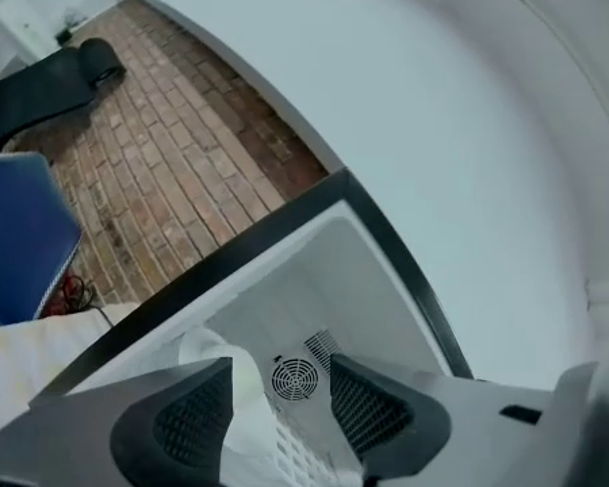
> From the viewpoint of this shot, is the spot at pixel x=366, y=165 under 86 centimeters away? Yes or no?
yes
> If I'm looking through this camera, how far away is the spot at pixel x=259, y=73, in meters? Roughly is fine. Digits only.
0.50
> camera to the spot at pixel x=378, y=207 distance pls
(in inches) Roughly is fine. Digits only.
6
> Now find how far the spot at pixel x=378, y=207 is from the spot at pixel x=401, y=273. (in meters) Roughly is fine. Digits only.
0.06
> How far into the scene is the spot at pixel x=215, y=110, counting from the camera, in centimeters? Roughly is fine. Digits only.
60
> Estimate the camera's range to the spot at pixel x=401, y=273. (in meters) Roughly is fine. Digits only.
0.15
